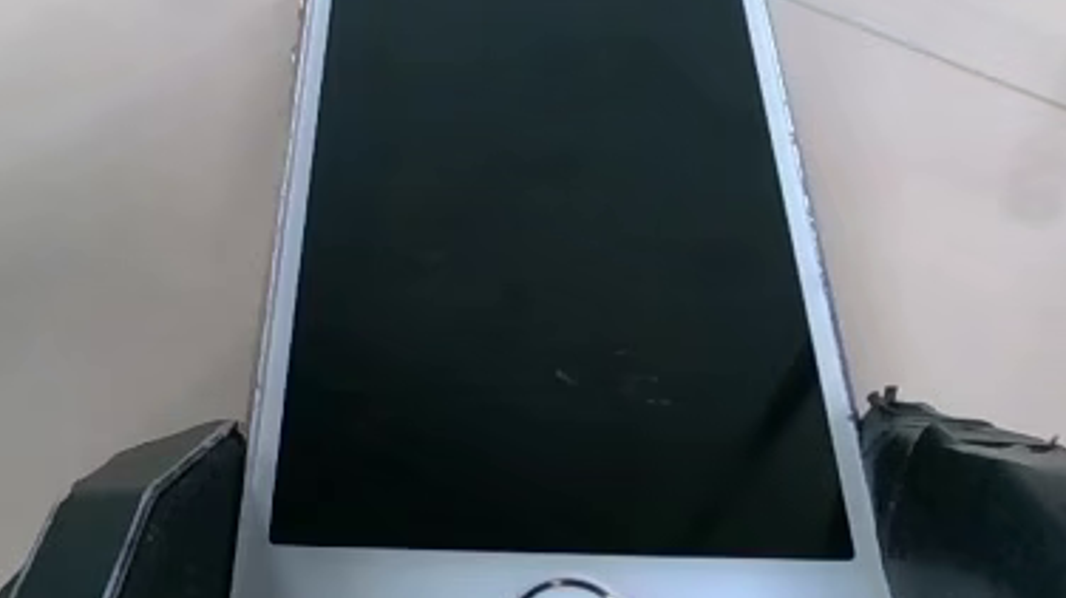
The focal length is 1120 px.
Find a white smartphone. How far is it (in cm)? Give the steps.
Location: (542, 253)
Opposite edges: (268, 300), (834, 316)
Span in the image = √((834 - 268)² + (316 - 300)²) = 566 px
True span ≈ 5.6 cm
Distance = focal length · true span / span in the image = 1120 · 5.6 / 566 = 11.1 cm
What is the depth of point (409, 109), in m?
0.126
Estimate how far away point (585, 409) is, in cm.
10.2
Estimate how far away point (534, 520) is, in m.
0.095
